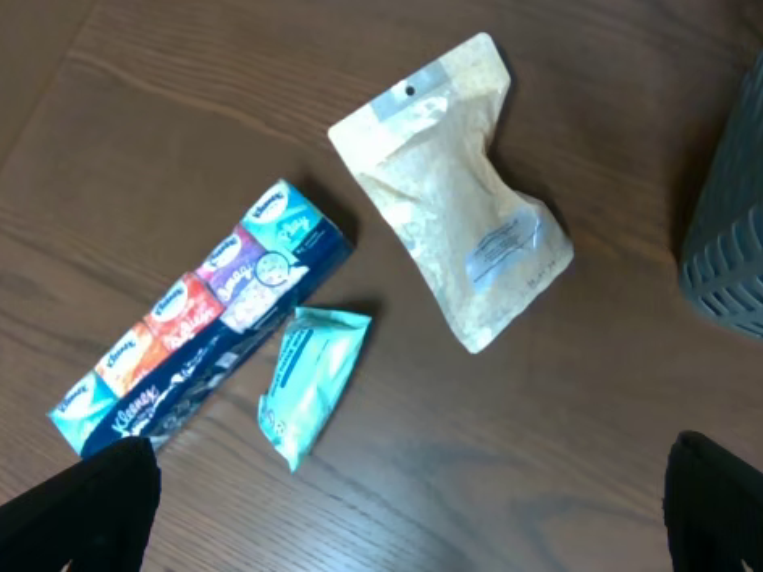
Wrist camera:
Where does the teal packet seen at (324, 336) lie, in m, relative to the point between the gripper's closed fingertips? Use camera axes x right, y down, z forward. (-0.035, 0.008, 0.300)
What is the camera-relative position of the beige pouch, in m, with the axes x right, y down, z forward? (0.083, -0.035, 0.399)
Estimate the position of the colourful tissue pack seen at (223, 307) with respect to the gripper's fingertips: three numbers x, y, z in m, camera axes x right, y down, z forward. (-0.113, -0.014, 0.307)
